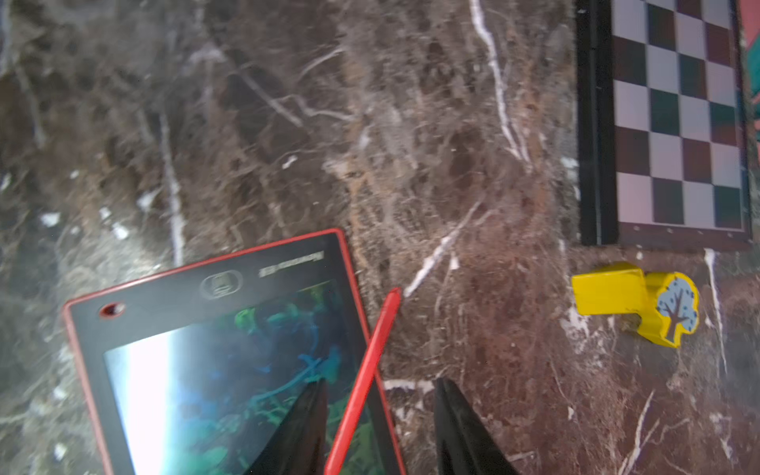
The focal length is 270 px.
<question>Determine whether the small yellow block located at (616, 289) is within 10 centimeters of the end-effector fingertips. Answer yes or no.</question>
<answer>no</answer>
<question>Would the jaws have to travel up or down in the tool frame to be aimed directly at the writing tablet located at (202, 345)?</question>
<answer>down</answer>
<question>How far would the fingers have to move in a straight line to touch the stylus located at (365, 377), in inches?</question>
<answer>3.0</answer>
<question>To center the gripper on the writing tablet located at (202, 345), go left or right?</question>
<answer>left</answer>
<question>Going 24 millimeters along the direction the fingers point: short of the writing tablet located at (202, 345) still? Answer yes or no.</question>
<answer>yes</answer>
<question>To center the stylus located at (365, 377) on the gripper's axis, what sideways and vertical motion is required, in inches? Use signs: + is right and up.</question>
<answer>-0.3, -2.2</answer>
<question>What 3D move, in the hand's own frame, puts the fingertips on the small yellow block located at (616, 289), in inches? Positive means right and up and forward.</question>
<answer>6.9, -1.1, 3.9</answer>
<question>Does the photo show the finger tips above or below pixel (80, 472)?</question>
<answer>above</answer>
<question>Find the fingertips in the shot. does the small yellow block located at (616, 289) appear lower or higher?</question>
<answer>higher</answer>
